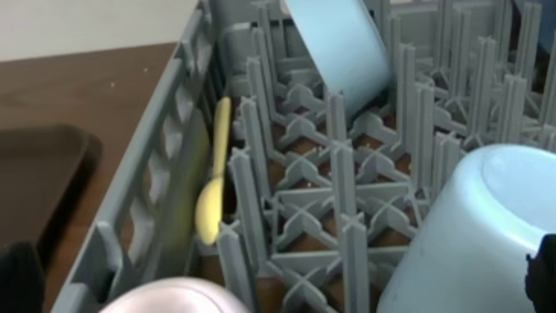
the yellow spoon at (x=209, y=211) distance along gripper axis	0.18 m
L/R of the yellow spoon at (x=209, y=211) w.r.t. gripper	left
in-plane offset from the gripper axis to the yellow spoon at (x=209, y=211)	0.04 m to the left; 0.12 m down
